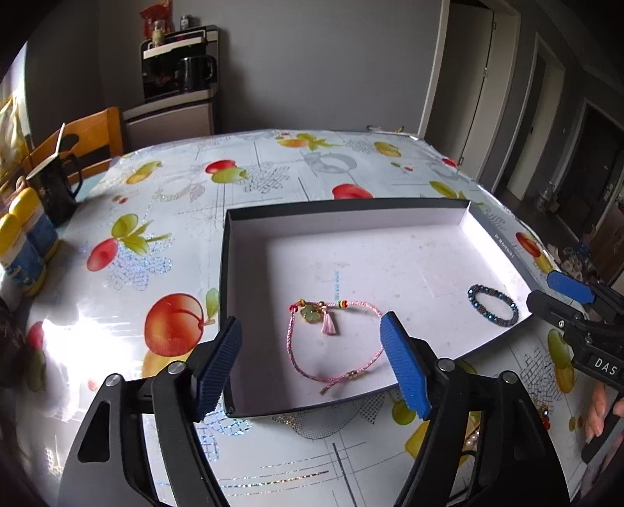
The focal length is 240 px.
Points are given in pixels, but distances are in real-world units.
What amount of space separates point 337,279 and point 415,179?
0.272 metres

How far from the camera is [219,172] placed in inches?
13.43

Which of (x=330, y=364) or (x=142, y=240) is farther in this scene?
(x=142, y=240)

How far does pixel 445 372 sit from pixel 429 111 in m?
1.771

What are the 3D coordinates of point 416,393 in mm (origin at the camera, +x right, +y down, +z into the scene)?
(35, 46, 67)

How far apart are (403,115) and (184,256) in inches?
62.85

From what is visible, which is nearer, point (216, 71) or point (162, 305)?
point (162, 305)

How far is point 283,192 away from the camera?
307 mm

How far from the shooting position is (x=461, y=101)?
1531 mm

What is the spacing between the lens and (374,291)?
0.665ft

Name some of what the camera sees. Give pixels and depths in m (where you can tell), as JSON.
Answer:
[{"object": "black mug", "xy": [57, 187]}, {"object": "wooden chair", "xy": [89, 144]}, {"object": "white floor", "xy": [351, 218], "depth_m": 0.244}, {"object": "blue beaded bracelet", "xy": [493, 310]}]

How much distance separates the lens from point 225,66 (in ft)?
2.849

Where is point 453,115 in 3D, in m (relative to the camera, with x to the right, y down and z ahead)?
(1.295, -1.311, 1.634)

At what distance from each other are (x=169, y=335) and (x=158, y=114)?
3.189ft

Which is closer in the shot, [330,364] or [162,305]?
[330,364]

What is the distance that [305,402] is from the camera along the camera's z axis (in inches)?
5.42

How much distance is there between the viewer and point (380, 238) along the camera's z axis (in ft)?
0.821

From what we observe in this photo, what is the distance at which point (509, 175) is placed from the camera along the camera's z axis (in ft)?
7.479
